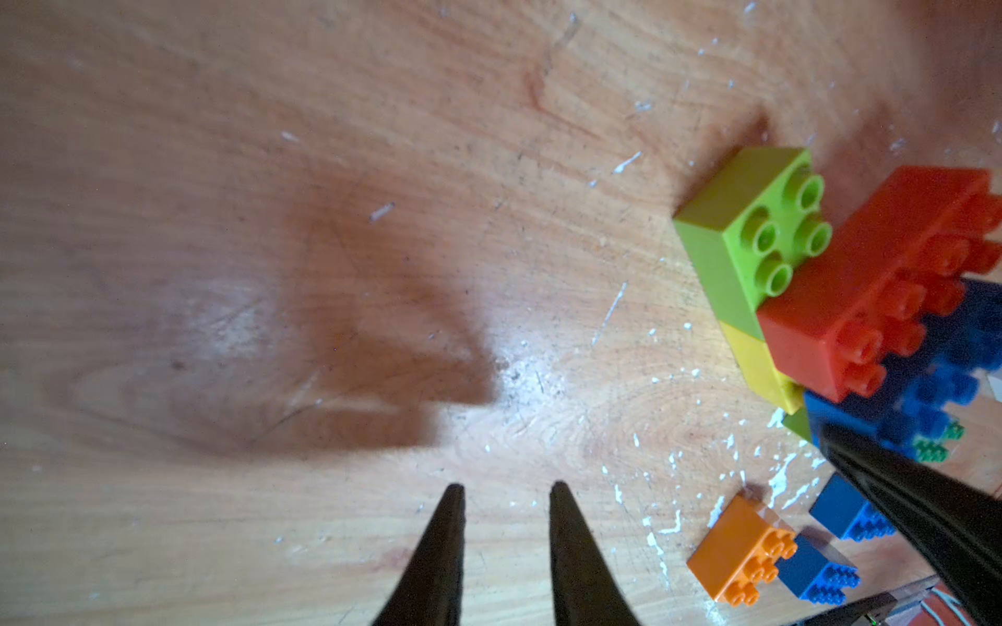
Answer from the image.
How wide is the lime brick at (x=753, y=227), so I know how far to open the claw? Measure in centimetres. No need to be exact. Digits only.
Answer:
4
